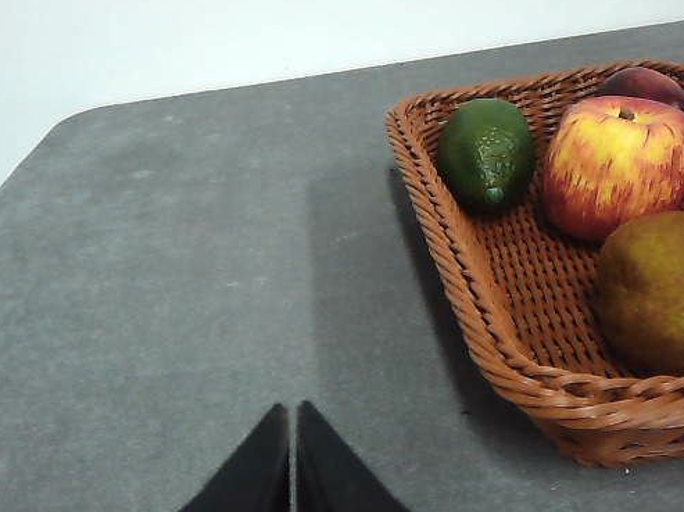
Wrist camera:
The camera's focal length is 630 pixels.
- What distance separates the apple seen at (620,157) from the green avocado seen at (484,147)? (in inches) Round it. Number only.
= 3
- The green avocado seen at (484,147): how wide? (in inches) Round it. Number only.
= 2
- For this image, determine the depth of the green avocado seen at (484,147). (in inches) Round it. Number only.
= 14
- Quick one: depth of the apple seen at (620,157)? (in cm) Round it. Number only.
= 30
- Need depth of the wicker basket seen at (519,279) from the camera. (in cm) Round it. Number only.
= 32
